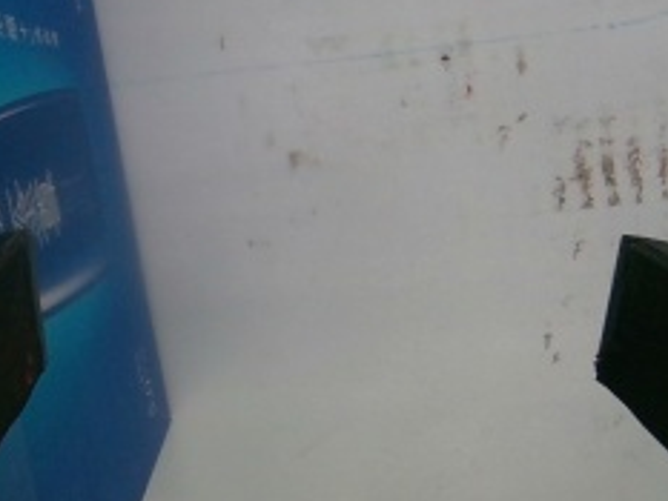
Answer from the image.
Which is at a greater distance from the camera, the spot at <520, 342> or the spot at <116, 390>? Tell me briefly.
The spot at <520, 342> sits farther back.
What's the z-distance of the spot at <420, 493> from the camera? Tell me briefly.
About 32.0cm.
If you measured straight from the spot at <520, 342> to the spot at <420, 493> with a ruler, what would you get? Tell me briefly.
The distance is about 9.1cm.
If I'm looking through this camera, how far away is the spot at <10, 118>? Tell me briefly.
Looks like 15.2cm.
Please tell me the depth of the spot at <463, 221> as seen from the camera. Tell me briefly.
It's 28.4cm away.
What's the depth of the spot at <130, 264> in this frame? Tell me briefly.
The camera is 25.6cm from the spot at <130, 264>.
Is the spot at <391, 124> nearer than 10cm to the camera or not? True or false?
False
Not the pixel distance, the real one: how far is the spot at <10, 118> from the spot at <116, 390>? Tell me briefly.
approx 10.8cm
